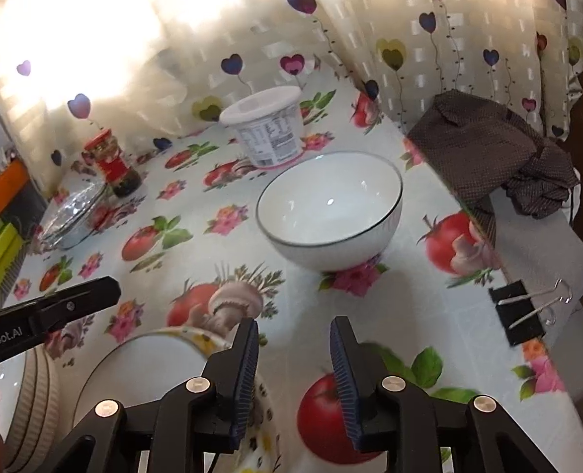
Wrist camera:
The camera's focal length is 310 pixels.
(1) How much extra depth does the surface at (297, 219) have over the bench seen at (416, 322)? (Unit: millimeters) No need to be exact. Number only.
Solution: 73
(2) So which is further, the surface at (549, 185) or the black-rimmed white bowl seen at (332, 210)?
Solution: surface at (549, 185)
(3) Camera distance of the surface at (364, 224)? (Unit: millimeters) No need to be exact. Number only.
Solution: 275
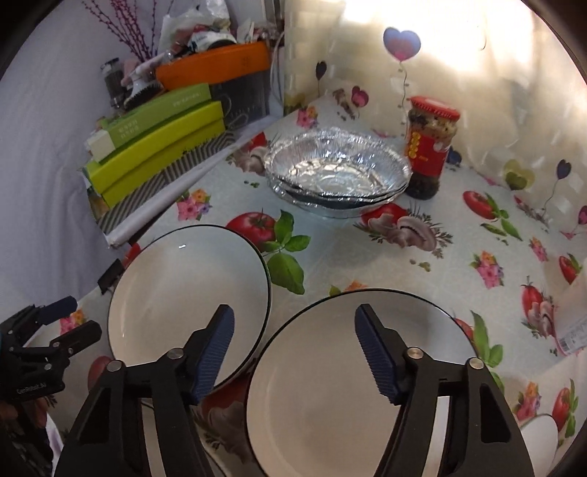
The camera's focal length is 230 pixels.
(4) How much extra depth does the surface at (239, 111) have over the red-lidded jar seen at (429, 146)? (Unit: millimeters) No need to be exact. Number only.
Solution: 248
(5) So which is further, the surface at (256, 210) or the surface at (156, 331)?
Solution: surface at (256, 210)
(6) Camera distance of the surface at (413, 336)? (Unit: millimeters) No need to be exact. Number only.
Solution: 154
